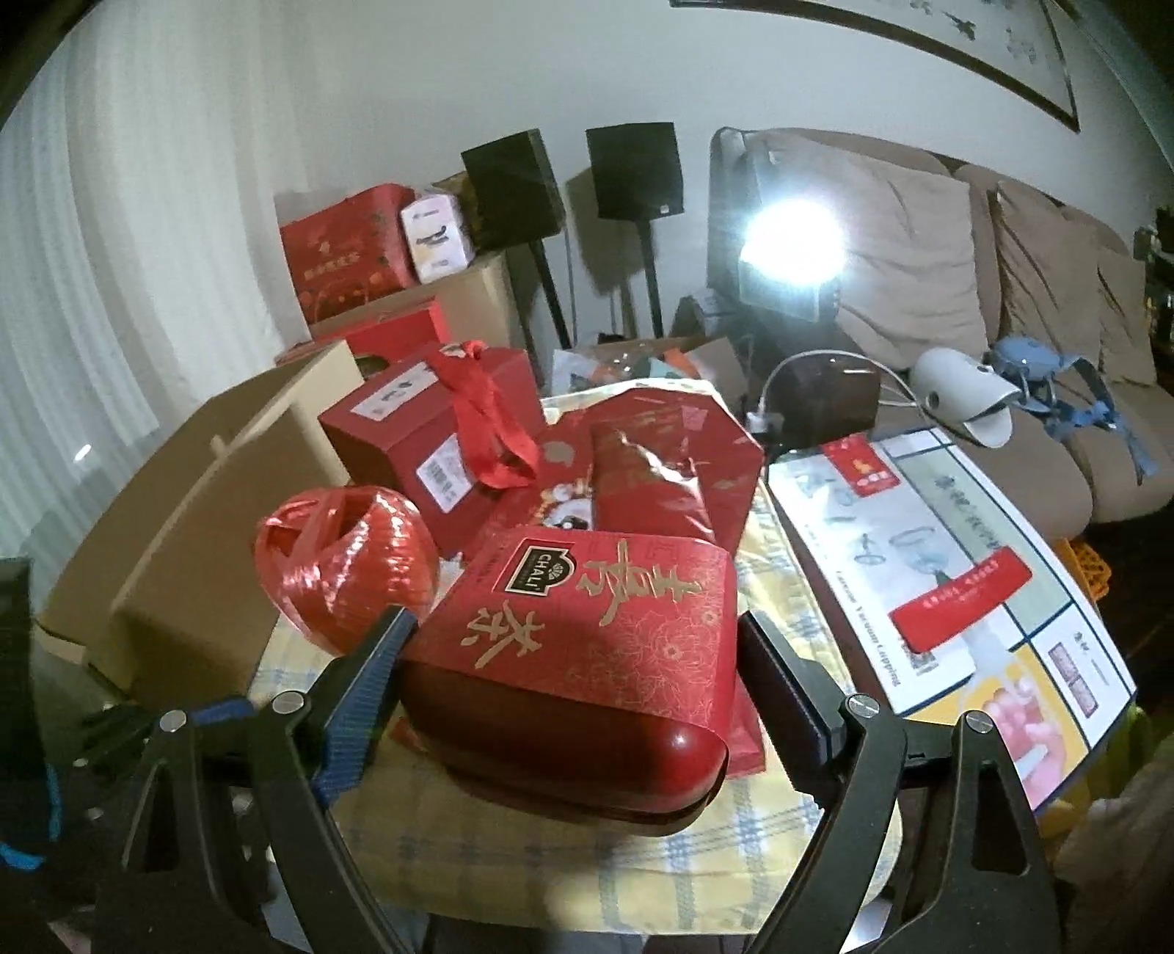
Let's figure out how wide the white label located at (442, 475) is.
2.8 cm
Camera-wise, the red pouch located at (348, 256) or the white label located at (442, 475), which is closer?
the white label
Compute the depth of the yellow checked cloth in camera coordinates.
14.5 cm
